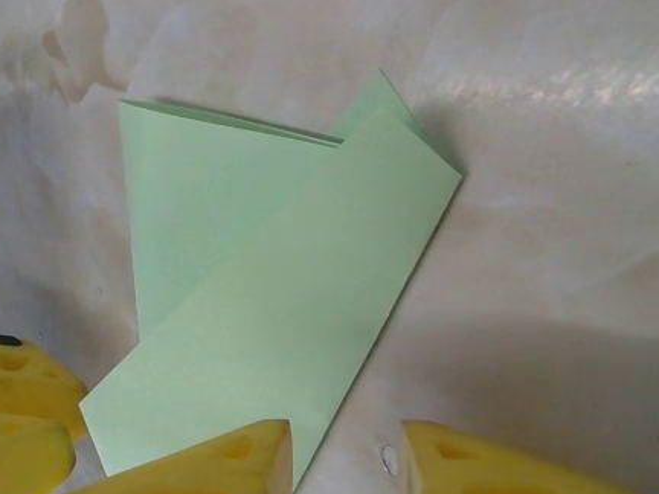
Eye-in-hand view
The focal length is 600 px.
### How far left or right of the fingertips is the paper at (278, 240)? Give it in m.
Should be 0.011 m to the left.

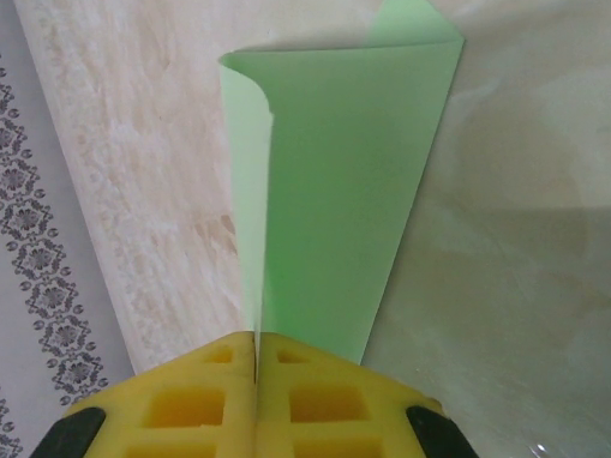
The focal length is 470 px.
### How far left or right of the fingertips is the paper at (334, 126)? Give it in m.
Should be 0.016 m to the right.

